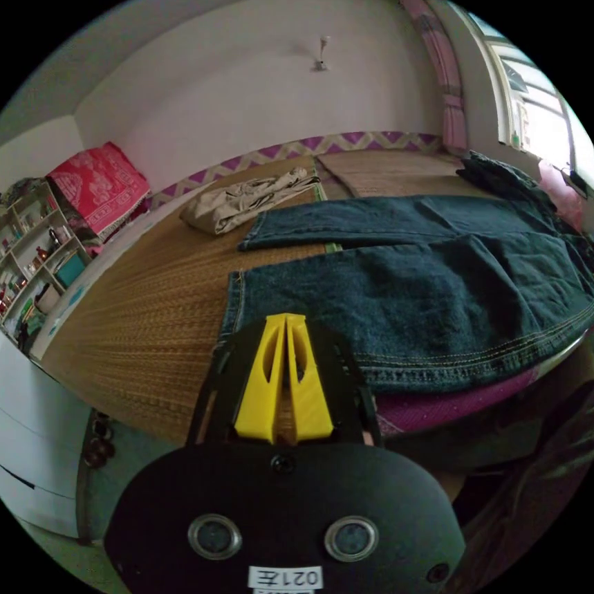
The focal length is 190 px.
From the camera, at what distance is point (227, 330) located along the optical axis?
26.4 cm

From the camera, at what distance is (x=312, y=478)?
3.9cm

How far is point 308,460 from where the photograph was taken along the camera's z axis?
44 millimetres

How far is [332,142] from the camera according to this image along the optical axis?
1.595 metres

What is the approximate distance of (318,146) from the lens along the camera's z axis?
1629 millimetres

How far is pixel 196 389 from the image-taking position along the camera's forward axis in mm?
231
